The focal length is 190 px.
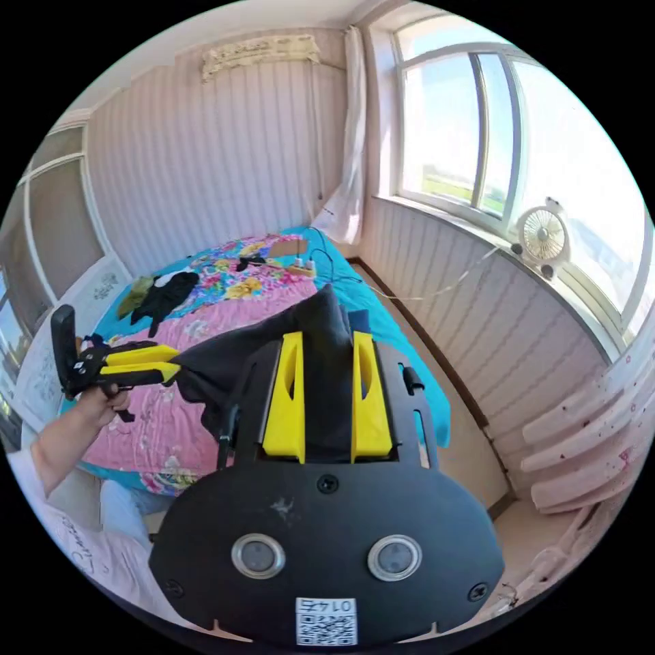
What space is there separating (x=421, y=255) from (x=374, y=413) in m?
1.30

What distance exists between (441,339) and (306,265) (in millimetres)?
974

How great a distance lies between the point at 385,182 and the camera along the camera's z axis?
122.9 cm

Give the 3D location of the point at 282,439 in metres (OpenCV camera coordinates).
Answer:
(-0.016, 0.037, 0.061)

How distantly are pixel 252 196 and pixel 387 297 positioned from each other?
1.57 m

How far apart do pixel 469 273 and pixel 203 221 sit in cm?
213.4

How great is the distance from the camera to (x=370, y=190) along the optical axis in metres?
1.39

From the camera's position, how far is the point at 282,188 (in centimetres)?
143.5

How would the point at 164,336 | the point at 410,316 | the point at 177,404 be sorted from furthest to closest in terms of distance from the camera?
the point at 410,316
the point at 164,336
the point at 177,404

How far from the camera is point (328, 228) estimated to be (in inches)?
63.84

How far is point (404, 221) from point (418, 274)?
39.0 centimetres

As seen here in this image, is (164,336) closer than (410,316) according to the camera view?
Yes

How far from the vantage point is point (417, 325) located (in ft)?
4.40

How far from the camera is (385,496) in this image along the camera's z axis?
4.0cm

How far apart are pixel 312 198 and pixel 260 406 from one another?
2.01 m

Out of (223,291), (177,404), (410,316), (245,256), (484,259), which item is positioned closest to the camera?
(177,404)

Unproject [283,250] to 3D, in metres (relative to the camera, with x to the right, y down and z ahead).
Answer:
(-0.334, -0.623, 1.318)

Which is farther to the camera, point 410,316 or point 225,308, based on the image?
point 410,316

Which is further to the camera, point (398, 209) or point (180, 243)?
point (180, 243)

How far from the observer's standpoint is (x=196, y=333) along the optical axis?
30.04 inches

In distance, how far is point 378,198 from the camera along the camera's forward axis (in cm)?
126.4

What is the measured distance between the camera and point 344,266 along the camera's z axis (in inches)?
42.17

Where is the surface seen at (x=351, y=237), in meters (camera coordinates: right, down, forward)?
(0.229, -0.936, 1.717)
